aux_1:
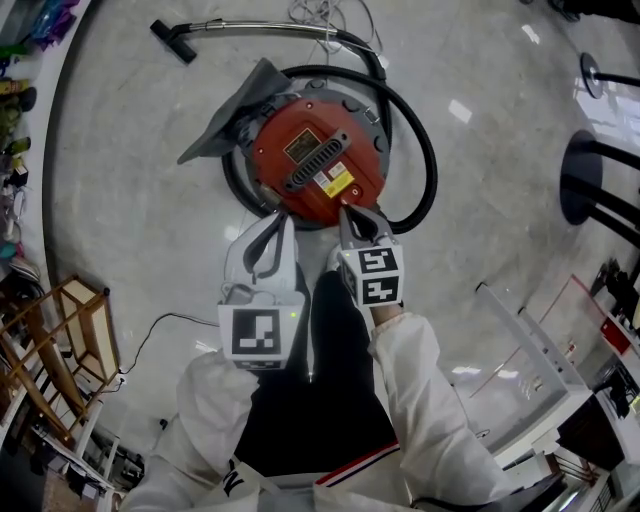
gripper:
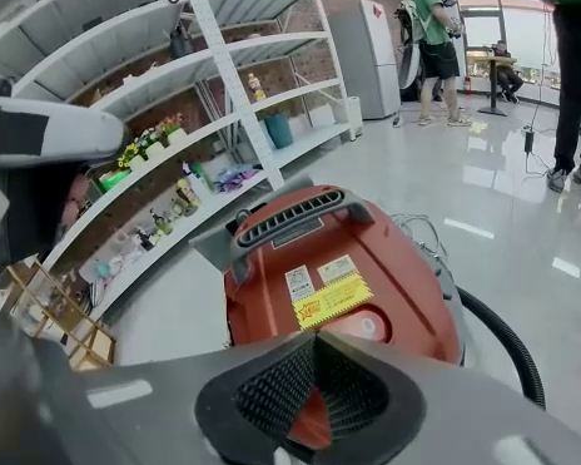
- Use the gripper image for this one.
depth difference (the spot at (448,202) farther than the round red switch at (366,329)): 0.508 m
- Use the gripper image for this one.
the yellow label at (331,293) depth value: 0.127 m
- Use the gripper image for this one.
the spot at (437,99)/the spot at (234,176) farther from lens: the spot at (437,99)
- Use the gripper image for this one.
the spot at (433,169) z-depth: 0.815 m
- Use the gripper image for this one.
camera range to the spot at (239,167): 1.167 m
